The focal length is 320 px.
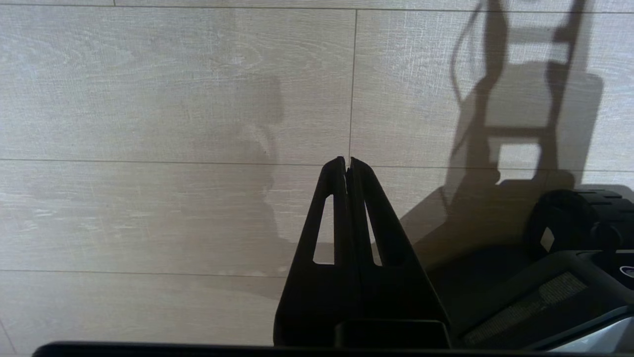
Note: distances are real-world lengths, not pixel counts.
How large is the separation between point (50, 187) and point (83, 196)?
0.163 feet

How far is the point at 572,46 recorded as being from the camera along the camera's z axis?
1.268ft

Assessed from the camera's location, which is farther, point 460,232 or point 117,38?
point 460,232

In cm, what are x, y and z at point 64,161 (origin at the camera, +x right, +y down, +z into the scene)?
(-36.7, -2.6, 45.8)

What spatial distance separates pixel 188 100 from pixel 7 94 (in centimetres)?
24.3

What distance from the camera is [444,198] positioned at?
46.8cm

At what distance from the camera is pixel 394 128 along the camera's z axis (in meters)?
0.430

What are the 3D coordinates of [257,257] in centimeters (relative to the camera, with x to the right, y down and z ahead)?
(-9.8, 12.4, 51.3)

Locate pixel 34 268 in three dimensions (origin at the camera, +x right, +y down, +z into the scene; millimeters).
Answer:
(-476, 149, 532)

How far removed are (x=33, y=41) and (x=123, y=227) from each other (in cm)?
27.1

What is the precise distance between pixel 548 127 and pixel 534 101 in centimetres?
4.3

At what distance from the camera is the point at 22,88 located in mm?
419

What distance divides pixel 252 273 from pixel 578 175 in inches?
20.01

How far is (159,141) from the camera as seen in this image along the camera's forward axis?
44.4cm

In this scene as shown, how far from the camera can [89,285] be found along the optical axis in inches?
21.42

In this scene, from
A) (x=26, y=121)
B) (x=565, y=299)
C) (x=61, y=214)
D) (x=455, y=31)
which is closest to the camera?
(x=565, y=299)

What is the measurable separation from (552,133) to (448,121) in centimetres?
14.2

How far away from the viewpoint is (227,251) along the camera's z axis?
0.510 meters

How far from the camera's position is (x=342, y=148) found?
17.40 inches

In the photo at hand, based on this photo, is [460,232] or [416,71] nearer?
[416,71]

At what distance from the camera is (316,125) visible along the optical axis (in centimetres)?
43.1

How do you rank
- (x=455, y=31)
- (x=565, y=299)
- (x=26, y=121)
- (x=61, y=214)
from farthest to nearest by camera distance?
1. (x=61, y=214)
2. (x=26, y=121)
3. (x=455, y=31)
4. (x=565, y=299)

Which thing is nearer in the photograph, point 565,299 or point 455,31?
point 565,299
